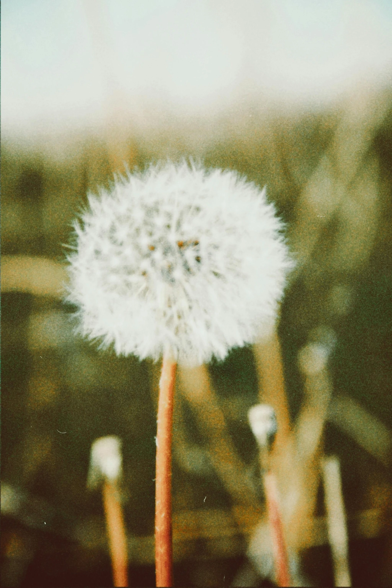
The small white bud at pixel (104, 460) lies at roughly 9.8 centimeters from the camera.
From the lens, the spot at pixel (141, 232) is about 8.3 centimeters away.
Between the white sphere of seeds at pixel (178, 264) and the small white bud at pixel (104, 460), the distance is 5.1 centimeters.
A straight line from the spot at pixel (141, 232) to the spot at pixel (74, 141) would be 3.1 centimeters long.
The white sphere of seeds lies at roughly 8.1 centimeters from the camera.
